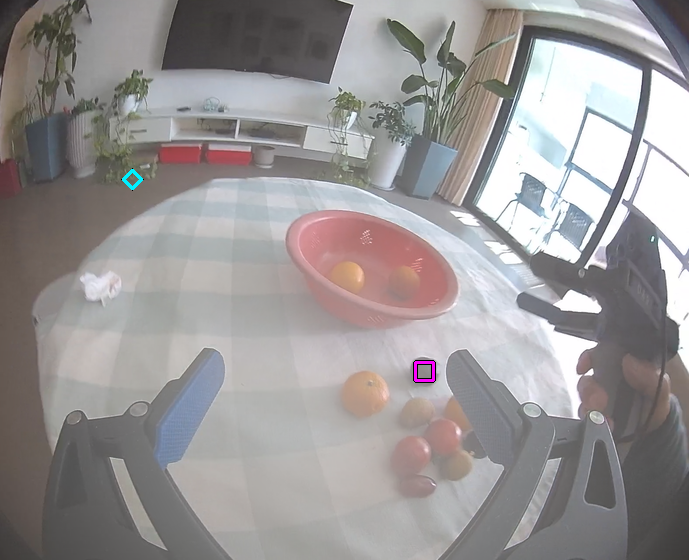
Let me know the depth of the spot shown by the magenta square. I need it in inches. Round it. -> around 10 inches
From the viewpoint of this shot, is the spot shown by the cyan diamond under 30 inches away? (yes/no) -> no
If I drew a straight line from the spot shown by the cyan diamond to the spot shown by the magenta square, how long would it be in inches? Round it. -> around 80 inches
